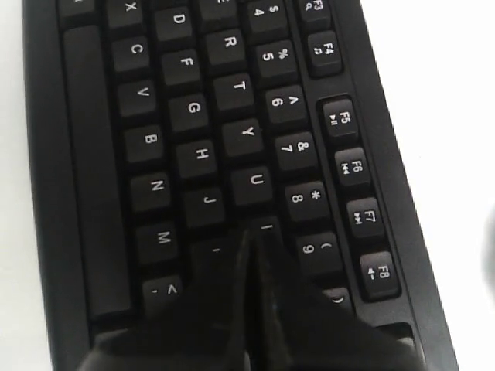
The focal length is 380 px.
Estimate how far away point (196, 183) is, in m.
0.145
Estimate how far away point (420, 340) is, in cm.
13.2
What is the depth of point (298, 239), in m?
0.138
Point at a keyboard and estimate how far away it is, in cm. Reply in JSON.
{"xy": [179, 116], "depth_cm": 15.0}
